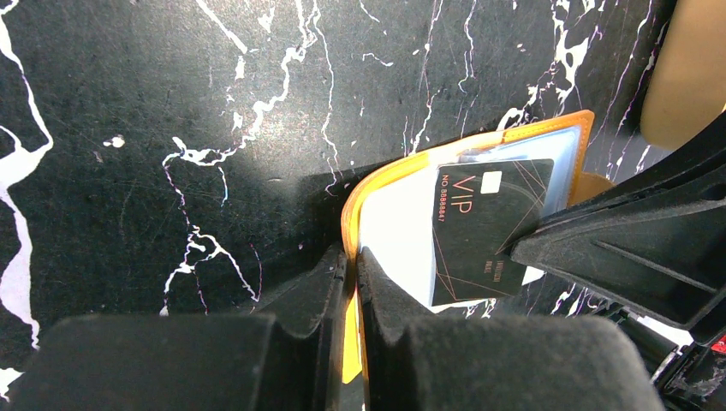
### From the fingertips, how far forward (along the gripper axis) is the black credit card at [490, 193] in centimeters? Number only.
3.5

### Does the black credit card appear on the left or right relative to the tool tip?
right

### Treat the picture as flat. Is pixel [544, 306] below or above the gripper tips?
below

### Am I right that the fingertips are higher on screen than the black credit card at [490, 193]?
no

